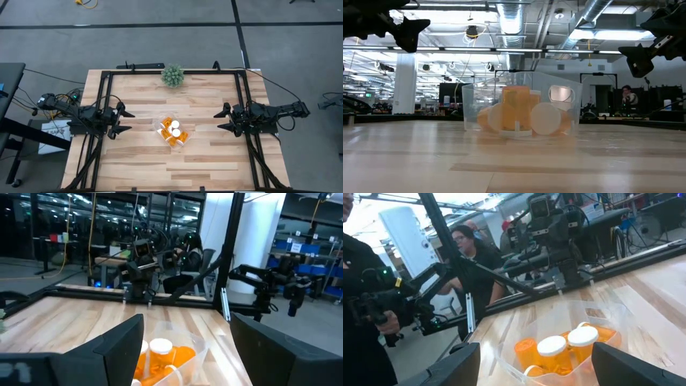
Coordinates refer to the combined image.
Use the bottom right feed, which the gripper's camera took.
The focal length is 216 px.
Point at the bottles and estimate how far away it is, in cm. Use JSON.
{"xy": [552, 349], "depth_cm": 31.0}
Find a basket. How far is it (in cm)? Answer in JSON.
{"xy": [569, 382], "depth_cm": 28.3}
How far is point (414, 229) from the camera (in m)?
3.554
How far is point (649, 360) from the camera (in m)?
0.322
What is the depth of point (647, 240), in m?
3.401
